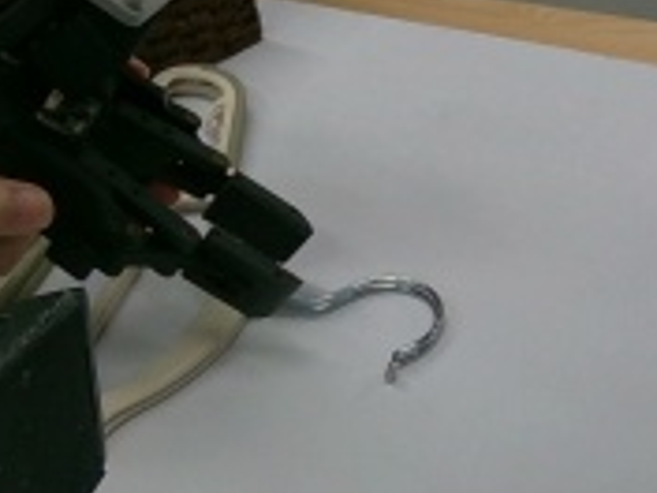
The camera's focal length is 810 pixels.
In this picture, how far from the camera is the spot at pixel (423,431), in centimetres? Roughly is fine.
27 cm

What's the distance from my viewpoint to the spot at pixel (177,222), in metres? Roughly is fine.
0.30 m

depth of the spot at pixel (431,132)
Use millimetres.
432 mm

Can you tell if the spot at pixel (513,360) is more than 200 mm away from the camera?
Yes

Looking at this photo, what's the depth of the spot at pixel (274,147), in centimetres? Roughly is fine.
45 cm

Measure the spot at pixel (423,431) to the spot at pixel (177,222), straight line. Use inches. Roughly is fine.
5 in

